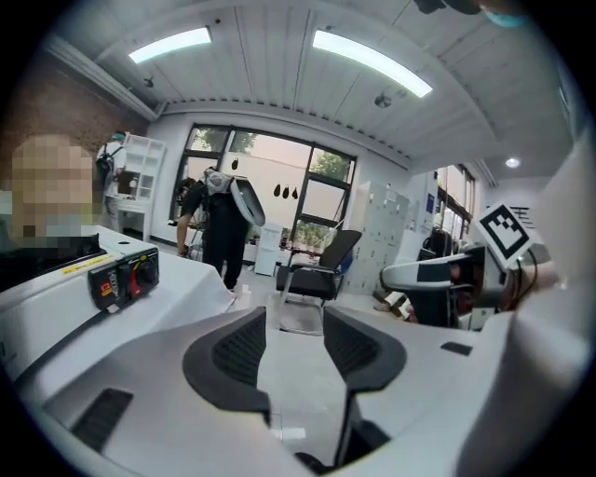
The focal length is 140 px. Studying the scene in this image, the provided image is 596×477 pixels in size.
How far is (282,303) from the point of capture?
1.064 m

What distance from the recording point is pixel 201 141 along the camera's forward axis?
7.354 feet

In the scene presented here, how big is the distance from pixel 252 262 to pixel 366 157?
2935mm

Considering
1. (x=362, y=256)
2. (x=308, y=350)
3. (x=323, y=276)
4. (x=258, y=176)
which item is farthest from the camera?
(x=258, y=176)

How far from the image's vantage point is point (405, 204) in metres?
2.093

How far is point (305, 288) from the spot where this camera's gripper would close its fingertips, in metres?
1.015

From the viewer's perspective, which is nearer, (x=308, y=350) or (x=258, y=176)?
(x=308, y=350)

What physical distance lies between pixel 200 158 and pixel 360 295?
397.3cm

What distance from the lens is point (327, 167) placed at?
263.6 centimetres

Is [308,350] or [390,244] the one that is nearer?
[308,350]

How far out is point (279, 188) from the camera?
258.2 cm

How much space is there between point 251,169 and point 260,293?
7.315 feet

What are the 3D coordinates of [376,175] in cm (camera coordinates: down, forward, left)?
(-124.6, 243.6, -157.3)

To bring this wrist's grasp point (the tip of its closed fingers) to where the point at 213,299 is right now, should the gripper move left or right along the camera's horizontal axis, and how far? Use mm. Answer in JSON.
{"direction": "left", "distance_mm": 235}

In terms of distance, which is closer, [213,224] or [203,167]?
[213,224]

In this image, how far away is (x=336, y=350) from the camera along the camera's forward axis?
8.0cm

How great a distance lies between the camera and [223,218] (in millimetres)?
1092

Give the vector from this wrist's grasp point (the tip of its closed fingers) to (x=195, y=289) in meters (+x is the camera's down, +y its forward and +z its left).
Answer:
(0.058, 0.149, 0.231)

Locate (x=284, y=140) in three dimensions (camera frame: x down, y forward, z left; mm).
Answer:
(-1964, 2472, 251)

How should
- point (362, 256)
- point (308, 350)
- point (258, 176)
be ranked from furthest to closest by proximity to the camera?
point (258, 176) > point (362, 256) > point (308, 350)

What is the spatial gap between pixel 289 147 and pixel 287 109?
723 mm

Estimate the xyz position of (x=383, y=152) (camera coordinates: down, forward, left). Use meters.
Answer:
(-1.718, 2.291, -1.713)

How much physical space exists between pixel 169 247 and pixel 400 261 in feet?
14.302

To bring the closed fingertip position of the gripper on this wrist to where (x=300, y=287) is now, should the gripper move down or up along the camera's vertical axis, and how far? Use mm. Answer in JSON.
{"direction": "down", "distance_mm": 328}

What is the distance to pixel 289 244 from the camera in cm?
259.9

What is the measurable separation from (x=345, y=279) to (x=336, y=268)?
1.274m

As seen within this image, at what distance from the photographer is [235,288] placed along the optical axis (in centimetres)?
157.5
